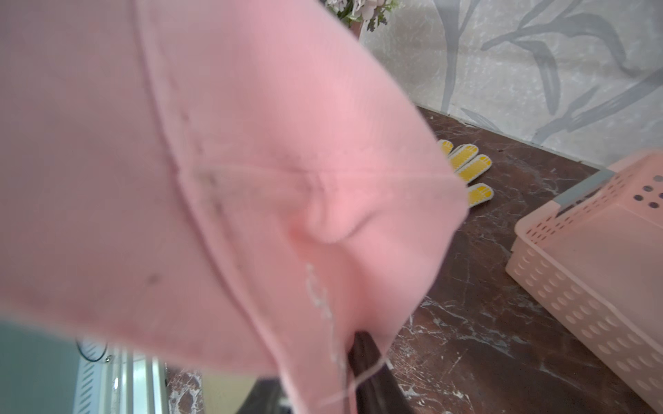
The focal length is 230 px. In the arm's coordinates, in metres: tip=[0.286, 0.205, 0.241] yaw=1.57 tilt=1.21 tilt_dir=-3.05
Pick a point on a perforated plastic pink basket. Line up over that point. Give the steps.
Perforated plastic pink basket: pixel (585, 262)
Spot straight below the gripper: (375, 401)
Gap right in the image ≈ 0.281 m
Gap up in the image ≈ 0.126 m
Image right, in the arm's axes = (cos(yaw), sin(yaw)) = (cos(1.57), sin(1.57)) = (0.001, 1.000)
Image up, in the arm's axes = (-sin(yaw), cos(yaw)) = (-1.000, 0.001)
Move = gap right × image right + gap up × image up = 0.281 × (0.001, 1.000) + 0.126 × (-1.000, 0.001) = (-0.126, 0.281) m
Target = tip + move = (0.286, 0.205) + (-0.126, 0.281) = (0.160, 0.486) m
Distance to move = √((-0.126)² + 0.281²) = 0.308 m
Lined up to begin with (within 0.02 m)? 0.308 ≥ 0.02, so no
